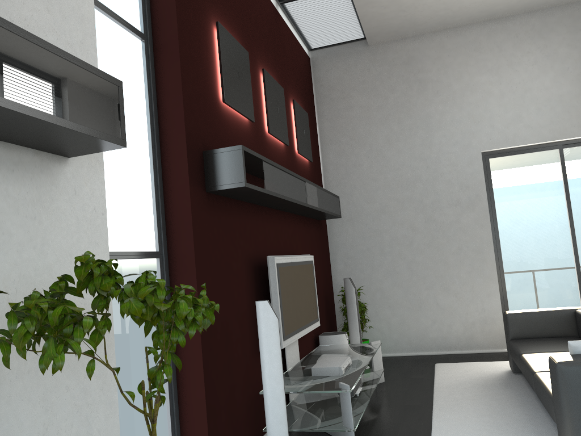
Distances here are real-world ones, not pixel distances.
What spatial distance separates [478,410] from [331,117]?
181 inches

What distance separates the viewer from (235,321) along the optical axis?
3858 mm

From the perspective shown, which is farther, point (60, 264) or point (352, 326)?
point (352, 326)

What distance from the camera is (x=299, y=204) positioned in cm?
495

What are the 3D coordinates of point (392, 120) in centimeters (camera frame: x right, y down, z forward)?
(148, -141, 727)

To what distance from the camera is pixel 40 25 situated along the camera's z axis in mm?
2211

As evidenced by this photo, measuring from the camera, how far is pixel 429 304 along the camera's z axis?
6964mm

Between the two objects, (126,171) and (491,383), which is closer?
(126,171)

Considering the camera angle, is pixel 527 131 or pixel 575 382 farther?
pixel 527 131

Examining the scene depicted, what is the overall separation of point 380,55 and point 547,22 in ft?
7.32

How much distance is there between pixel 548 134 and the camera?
6.66 m

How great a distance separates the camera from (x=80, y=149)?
216 cm

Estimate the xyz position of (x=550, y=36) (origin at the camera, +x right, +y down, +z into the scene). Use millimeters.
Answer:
(3481, -2433, 6733)

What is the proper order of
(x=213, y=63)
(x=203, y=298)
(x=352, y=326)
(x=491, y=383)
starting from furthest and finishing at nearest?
(x=352, y=326) > (x=491, y=383) > (x=213, y=63) > (x=203, y=298)

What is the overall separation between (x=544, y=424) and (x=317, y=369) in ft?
5.91

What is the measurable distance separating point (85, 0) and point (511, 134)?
585 centimetres

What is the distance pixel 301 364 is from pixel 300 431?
3.57 feet

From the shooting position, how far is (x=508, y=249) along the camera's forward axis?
6.81 metres

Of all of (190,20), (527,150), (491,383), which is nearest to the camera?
(190,20)

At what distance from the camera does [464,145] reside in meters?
6.96

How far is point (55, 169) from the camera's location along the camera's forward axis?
2202 mm

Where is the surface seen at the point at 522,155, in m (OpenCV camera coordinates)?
(3.16, -0.84, 6.83)

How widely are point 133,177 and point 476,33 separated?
5747 millimetres
